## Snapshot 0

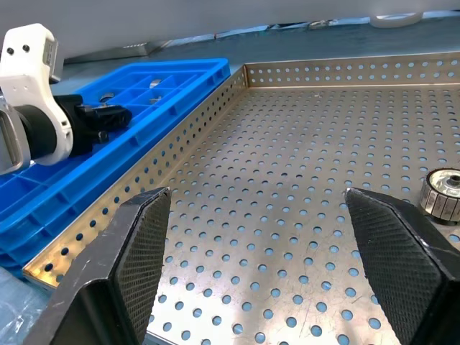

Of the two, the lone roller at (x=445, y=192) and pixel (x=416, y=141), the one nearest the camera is the lone roller at (x=445, y=192).
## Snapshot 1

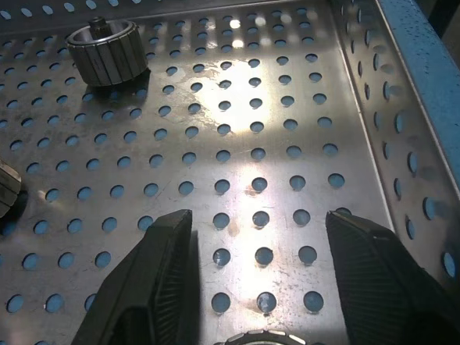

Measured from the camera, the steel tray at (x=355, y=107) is fifteen centimetres away.
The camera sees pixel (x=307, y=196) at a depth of twelve centimetres.
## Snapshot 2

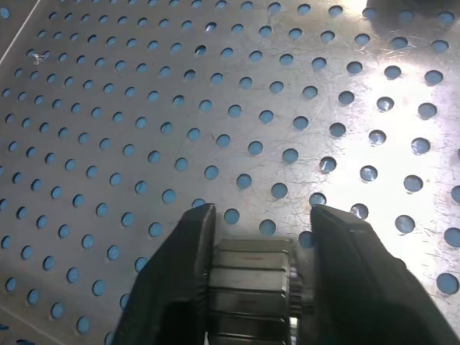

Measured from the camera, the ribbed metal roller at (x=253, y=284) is nine centimetres away.
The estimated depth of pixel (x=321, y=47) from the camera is thirteen centimetres.
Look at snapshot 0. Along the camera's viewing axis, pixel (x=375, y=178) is twenty-five centimetres out.
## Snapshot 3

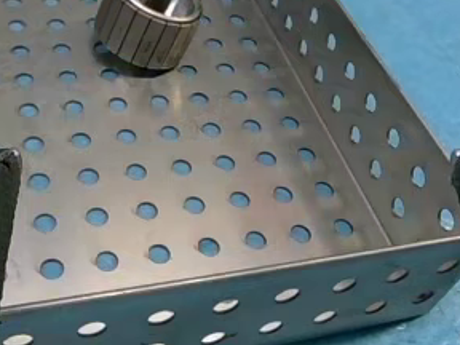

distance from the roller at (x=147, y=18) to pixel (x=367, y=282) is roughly eleven centimetres
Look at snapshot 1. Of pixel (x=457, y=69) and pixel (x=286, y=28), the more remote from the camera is pixel (x=286, y=28).
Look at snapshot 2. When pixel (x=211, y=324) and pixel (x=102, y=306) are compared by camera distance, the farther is pixel (x=102, y=306).
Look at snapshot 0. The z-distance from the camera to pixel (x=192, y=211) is twenty-seven centimetres.
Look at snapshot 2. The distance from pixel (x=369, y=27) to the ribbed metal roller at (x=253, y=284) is twelve centimetres.
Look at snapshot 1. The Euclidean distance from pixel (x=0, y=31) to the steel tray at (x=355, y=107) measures twenty-five centimetres.
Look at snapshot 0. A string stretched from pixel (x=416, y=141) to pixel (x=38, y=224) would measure thirty-five centimetres.
